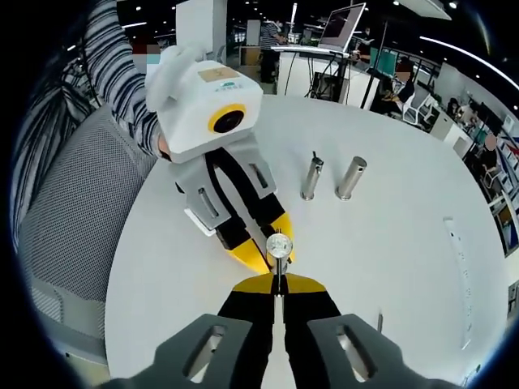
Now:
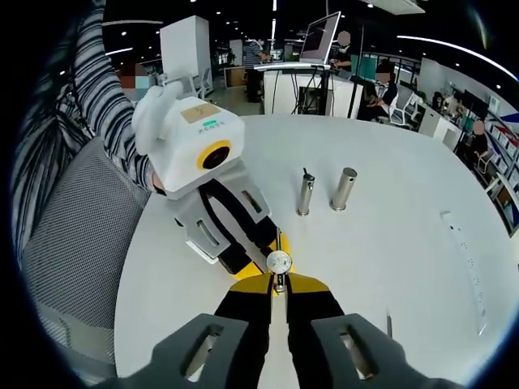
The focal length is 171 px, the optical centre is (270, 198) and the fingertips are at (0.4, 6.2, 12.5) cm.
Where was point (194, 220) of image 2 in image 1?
[196, 186]
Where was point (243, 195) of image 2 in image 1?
[250, 168]
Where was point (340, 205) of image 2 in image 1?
[346, 194]
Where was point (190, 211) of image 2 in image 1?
[193, 177]
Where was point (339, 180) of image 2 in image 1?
[348, 168]
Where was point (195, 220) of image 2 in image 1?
[196, 187]
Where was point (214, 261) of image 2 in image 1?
[211, 233]
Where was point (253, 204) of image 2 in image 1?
[259, 179]
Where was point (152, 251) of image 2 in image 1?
[150, 222]
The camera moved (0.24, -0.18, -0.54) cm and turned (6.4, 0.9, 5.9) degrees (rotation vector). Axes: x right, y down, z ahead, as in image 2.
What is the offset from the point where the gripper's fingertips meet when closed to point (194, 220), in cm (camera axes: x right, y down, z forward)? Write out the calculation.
Same point in image 1: (196, 186)
Lens distortion: small
With the camera's turn undone = (196, 186) rotated by (-6.4, -0.9, -5.9) degrees = (193, 213)
Parallax in y = 213 − 220 = -7 px, too small to triangulate
Depth ≈ 13.4 cm
Right of the camera ≈ -6.4 cm
Down from the camera ≈ 1.8 cm
Offset = (right, down, depth) − fingertips = (-6.4, 1.8, 13.4) − (0.4, 6.2, 12.5) = (-6.8, -4.4, 0.9) cm
Would closing now pinch that exact spot? no
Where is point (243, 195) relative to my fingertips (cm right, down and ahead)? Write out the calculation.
Same point in image 1: (250, 168)
Lens distortion: small
With the camera's turn undone = (250, 168) rotated by (-6.4, -0.9, -5.9) degrees = (246, 190)
Parallax in y = 190 − 195 = -5 px, too small to triangulate
Depth ≈ 16.3 cm
Right of the camera = (x − centre x) × depth ÷ focal length = (243 − 270) × 16.3 ÷ 171 = -2.6 cm
Down from the camera = (y − centre y) × depth ÷ focal length = (195 − 198) × 16.3 ÷ 171 = -0.3 cm
Offset = (right, down, depth) − fingertips = (-2.6, -0.3, 16.3) − (0.4, 6.2, 12.5) = (-3.0, -6.5, 3.8) cm
Would closing now pinch that exact spot? no
